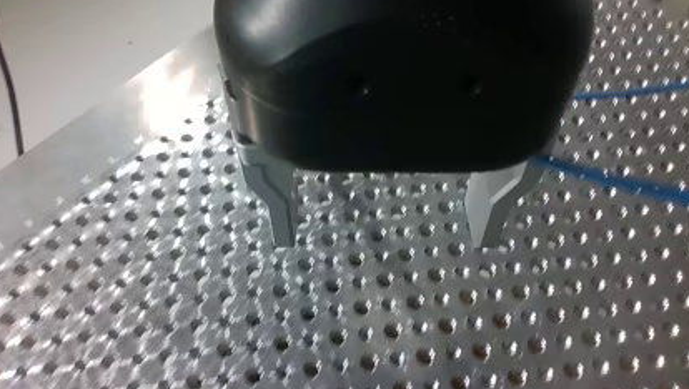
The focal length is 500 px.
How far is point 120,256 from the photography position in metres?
0.285

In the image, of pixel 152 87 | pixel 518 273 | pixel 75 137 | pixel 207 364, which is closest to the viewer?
pixel 207 364

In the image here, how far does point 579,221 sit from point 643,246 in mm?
35

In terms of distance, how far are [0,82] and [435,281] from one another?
1.206 ft

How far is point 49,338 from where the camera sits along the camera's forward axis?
0.259 metres

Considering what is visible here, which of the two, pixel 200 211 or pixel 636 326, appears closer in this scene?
pixel 636 326

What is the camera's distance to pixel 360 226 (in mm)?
293

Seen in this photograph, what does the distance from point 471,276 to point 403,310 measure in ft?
0.140

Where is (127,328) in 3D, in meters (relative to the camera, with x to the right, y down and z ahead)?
(-0.112, 0.069, 0.262)

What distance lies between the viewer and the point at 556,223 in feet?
0.957

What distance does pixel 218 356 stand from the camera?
25.3cm

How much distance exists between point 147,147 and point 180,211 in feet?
0.189

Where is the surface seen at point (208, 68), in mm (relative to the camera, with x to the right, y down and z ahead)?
(-98, -90, 369)

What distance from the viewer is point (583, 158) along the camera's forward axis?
0.318 m

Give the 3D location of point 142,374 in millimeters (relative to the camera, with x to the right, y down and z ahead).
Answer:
(-100, 89, 248)

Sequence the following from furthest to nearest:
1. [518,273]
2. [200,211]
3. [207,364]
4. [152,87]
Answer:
[152,87], [200,211], [518,273], [207,364]

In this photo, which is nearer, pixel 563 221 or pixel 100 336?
pixel 100 336

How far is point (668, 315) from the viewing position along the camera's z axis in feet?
0.855

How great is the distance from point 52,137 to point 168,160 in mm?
82

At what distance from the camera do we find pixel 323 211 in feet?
0.982

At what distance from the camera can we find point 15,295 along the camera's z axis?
0.897ft

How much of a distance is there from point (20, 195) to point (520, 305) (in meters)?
0.298

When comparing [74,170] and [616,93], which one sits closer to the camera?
[74,170]
